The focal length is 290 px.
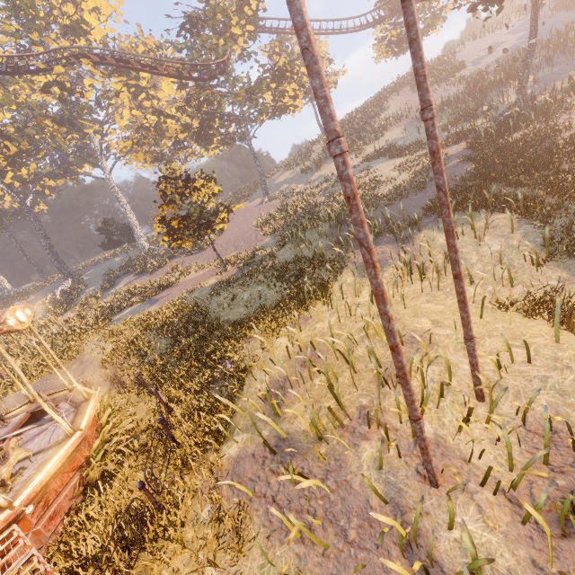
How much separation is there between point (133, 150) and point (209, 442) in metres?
43.3

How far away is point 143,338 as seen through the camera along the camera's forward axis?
15234mm

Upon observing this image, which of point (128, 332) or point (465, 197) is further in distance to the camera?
point (128, 332)

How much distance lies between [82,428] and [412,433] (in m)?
8.84

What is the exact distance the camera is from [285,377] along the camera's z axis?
8602 millimetres

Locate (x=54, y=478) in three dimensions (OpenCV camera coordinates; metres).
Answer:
(-6.01, 4.92, 7.41)

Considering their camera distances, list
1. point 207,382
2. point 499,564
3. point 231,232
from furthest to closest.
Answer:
1. point 231,232
2. point 207,382
3. point 499,564

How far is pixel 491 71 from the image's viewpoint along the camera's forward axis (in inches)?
1140

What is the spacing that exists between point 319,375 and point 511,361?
4516 millimetres

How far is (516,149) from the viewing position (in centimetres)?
1471

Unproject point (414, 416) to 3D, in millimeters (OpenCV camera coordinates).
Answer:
(1879, 1906, 4250)

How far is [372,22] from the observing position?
34.6 metres

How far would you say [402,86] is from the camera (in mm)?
41469

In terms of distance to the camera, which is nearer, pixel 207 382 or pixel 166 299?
pixel 207 382

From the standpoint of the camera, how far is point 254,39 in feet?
97.9

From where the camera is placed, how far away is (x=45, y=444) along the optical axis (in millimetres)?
8461

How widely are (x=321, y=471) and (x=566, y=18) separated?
48.4m

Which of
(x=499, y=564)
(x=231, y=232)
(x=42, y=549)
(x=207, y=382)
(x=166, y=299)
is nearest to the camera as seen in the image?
(x=499, y=564)

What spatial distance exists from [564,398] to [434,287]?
18.8 feet

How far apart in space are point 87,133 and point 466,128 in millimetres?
45409

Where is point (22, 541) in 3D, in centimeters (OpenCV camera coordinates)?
(-559, 537, 608)

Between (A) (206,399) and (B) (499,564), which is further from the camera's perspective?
(A) (206,399)

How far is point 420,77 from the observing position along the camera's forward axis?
12.9 feet
